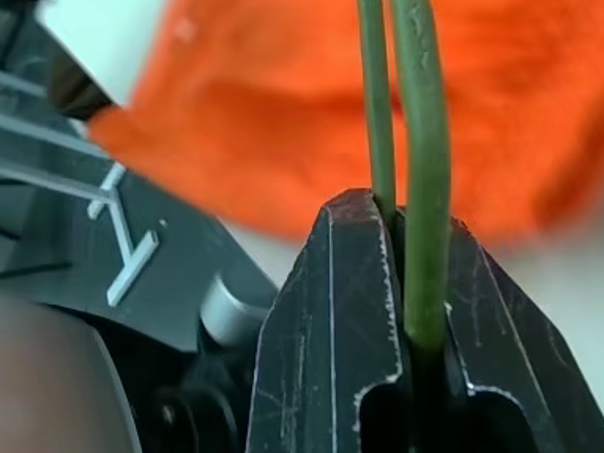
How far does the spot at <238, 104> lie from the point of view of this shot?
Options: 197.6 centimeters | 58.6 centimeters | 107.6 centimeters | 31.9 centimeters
31.9 centimeters
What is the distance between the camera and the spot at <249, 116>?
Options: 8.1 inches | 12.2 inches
12.2 inches
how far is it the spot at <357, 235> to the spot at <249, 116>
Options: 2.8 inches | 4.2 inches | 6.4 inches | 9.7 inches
9.7 inches
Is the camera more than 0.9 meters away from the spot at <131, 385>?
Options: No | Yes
No
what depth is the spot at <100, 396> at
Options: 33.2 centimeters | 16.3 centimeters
33.2 centimeters
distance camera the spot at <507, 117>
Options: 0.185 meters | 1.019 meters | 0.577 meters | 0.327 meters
0.185 meters
